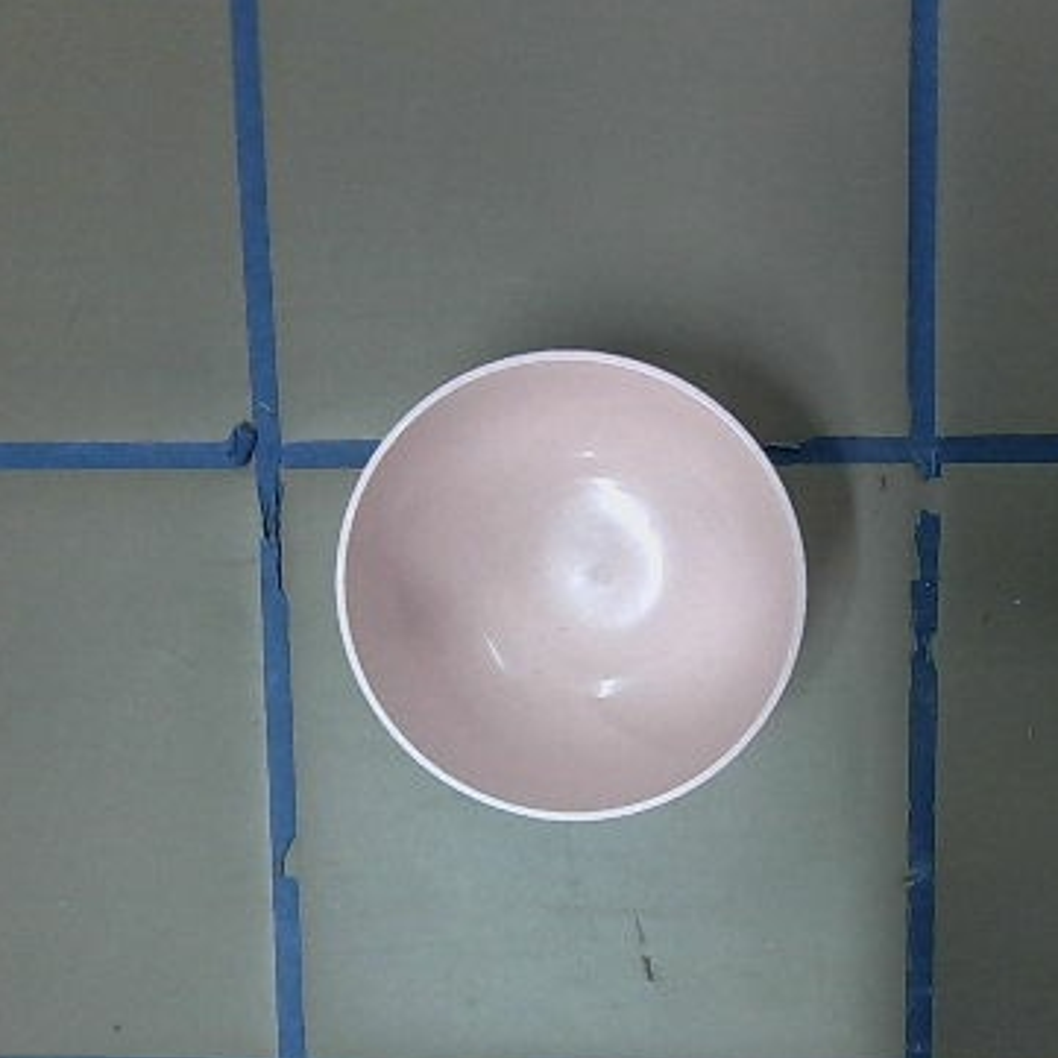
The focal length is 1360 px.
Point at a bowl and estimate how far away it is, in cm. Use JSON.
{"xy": [572, 584], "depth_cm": 49.0}
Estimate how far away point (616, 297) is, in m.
0.484
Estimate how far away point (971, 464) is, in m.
0.485
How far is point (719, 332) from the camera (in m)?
0.484
